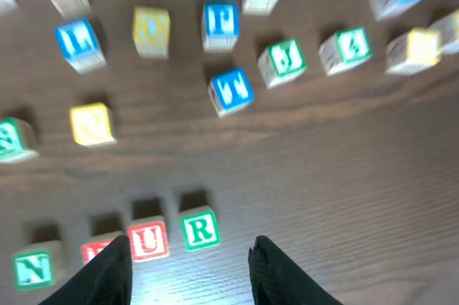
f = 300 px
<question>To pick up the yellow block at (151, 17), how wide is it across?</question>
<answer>3.1 cm</answer>
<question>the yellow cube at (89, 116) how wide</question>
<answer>3.3 cm</answer>
